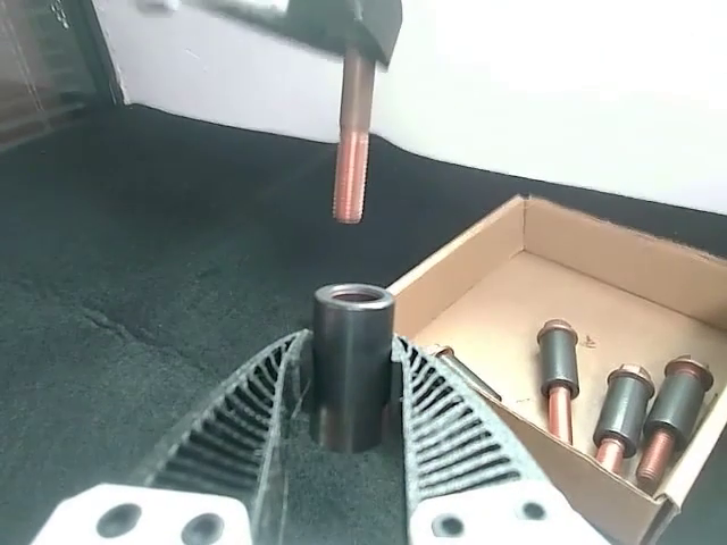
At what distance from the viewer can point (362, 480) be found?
0.794ft

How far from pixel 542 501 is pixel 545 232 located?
0.290 m

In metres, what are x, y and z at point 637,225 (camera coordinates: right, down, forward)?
(0.208, -0.029, 0.386)

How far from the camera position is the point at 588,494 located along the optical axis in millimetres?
209

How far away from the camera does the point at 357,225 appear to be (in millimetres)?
413

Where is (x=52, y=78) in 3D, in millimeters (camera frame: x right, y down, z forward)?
(-365, -222, 616)

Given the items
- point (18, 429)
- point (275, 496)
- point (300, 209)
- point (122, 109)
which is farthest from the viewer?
point (122, 109)

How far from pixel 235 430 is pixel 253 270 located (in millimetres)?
283

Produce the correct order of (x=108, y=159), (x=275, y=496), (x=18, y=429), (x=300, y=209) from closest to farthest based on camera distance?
(x=275, y=496) → (x=18, y=429) → (x=300, y=209) → (x=108, y=159)

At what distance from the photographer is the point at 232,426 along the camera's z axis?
0.096 meters

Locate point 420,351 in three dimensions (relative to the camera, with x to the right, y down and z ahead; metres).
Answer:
(0.015, 0.021, 0.122)

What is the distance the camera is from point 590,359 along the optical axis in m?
0.281

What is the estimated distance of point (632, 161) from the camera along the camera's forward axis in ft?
1.321

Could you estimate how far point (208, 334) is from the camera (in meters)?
0.319

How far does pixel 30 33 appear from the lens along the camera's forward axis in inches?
22.89

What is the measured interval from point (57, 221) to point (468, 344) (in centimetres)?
36.4

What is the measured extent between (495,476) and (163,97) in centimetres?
65.8

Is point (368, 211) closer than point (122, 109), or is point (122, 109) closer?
point (368, 211)

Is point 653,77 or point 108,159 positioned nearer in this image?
point 653,77

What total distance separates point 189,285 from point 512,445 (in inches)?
12.13

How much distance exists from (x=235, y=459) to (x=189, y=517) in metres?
0.018

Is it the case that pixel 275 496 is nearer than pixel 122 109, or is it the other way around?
pixel 275 496

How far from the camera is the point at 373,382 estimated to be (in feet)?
0.398
